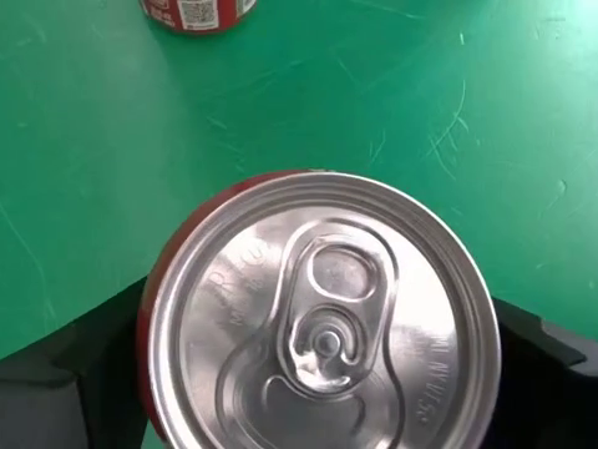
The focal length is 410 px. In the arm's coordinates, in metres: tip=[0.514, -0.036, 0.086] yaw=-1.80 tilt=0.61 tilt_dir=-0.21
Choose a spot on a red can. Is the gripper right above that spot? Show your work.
Red can: at (319, 326)
Spot straight below the gripper: (303, 290)
Offset right in the picture ≈ -0.001 m
Offset up in the picture ≈ -0.009 m
Picture right, in the arm's axes = (cos(yaw), sin(yaw)) = (cos(-1.80), sin(-1.80)) = (-0.227, -0.974)
Picture up, in the arm's axes = (-sin(yaw), cos(yaw)) = (0.974, -0.227)
Move = offset right × picture right + offset up × picture up = -0.001 × (-0.227, -0.974) + (-0.009) × (0.974, -0.227) = (-0.009, 0.003) m
New position = tip + move = (0.514, -0.036) + (-0.009, 0.003) = (0.505, -0.033) m
Length of the move = √((-0.009)² + 0.003²) = 0.009 m
Lined up (within 0.02 m)? 0.009 < 0.02, so yes
